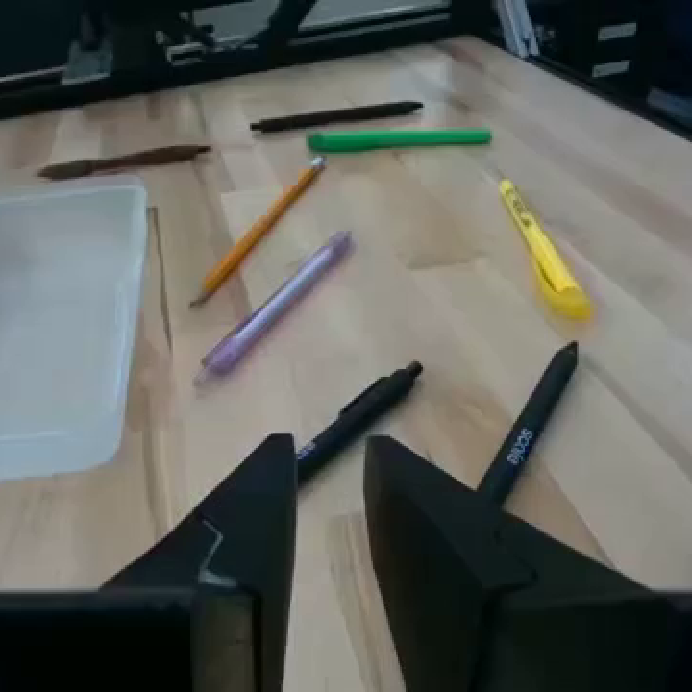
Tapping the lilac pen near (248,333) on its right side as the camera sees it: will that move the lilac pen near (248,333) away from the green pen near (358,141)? yes
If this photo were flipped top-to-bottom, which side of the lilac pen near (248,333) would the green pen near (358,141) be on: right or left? right
